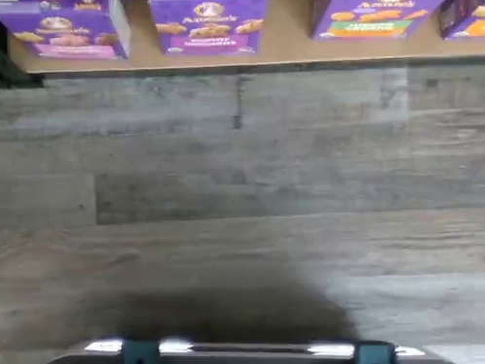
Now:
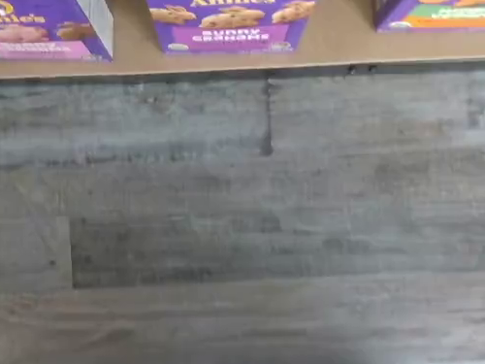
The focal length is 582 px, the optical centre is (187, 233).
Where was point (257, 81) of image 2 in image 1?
[232, 75]
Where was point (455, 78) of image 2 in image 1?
[371, 75]
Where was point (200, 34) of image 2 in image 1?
[189, 41]
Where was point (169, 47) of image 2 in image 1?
[168, 50]
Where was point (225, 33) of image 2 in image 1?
[207, 40]
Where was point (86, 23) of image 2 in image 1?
[115, 34]
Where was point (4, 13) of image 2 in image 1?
[64, 26]
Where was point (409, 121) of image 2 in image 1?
[339, 105]
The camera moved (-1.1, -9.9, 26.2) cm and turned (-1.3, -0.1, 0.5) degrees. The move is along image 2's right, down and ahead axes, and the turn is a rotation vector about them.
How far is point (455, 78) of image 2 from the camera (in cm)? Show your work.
In image 1: (371, 75)
Lens distortion: small
Corrected for the turn = (371, 75) rotated by (1.3, 0.1, -0.5) degrees = (372, 59)
Disparity in x = 372 - 455 = -83 px
Pixels from centre = 372 - 187 = 185 px
Depth = (focal length * move right - pixels from centre * move ahead) / disparity = (582 * (-1.1) - 185 * 26.2) / (-83) = (-640.2 - 4847) / (-83) = -5487.2 / (-83) = 66.1 cm
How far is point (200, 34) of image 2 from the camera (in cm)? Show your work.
In image 1: (189, 41)
Lens distortion: small
Corrected for the turn = (189, 41) rotated by (1.3, 0.1, -0.5) degrees = (188, 26)
Disparity in x = 188 - 200 = -12 px
Pixels from centre = 188 - 187 = 1 px
Depth = (focal length * move right - pixels from centre * move ahead) / disparity = (582 * (-1.1) - 1 * 26.2) / (-12) = (-640.2 - 26.2) / (-12) = -666.4 / (-12) = 55.5 cm
